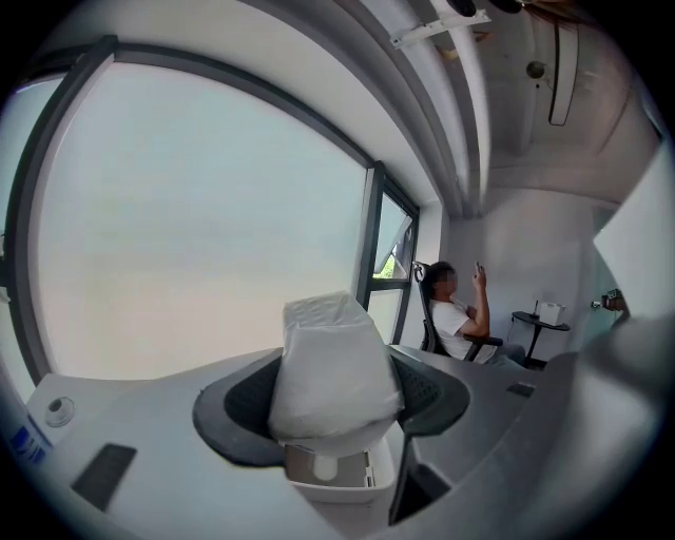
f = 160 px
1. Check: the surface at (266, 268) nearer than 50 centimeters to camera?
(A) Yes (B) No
(B)
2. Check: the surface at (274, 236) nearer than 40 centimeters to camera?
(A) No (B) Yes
(A)
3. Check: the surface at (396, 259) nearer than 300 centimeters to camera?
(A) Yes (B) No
(A)
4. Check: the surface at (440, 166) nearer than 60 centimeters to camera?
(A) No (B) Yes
(A)
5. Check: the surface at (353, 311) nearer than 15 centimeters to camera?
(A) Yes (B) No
(A)
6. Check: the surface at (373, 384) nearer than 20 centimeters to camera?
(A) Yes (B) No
(A)
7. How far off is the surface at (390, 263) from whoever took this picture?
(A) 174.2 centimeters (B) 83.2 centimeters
(A)
